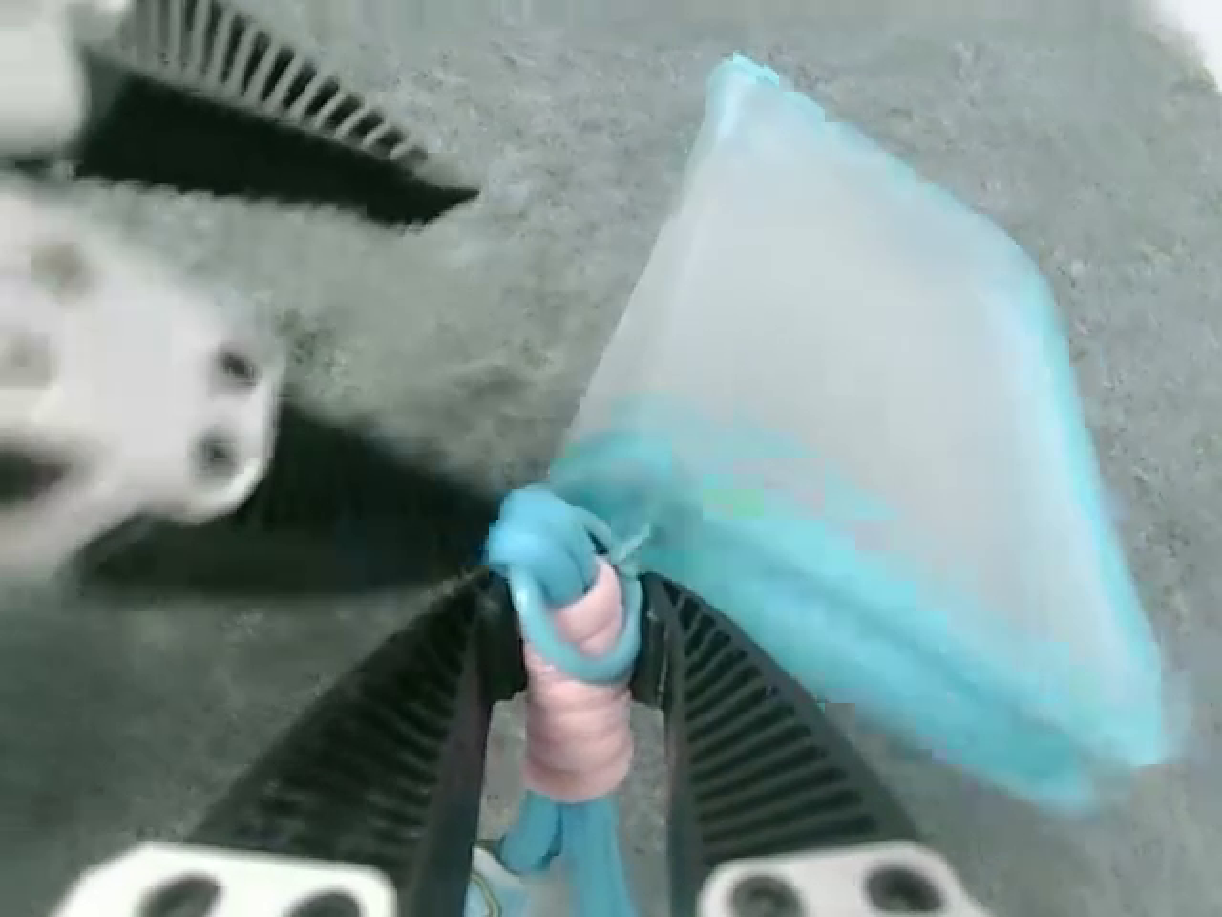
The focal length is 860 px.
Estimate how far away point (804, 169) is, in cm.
30.1
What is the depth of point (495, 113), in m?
0.282
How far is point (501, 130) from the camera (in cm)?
28.0
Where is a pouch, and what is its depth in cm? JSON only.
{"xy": [862, 480], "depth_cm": 24.3}
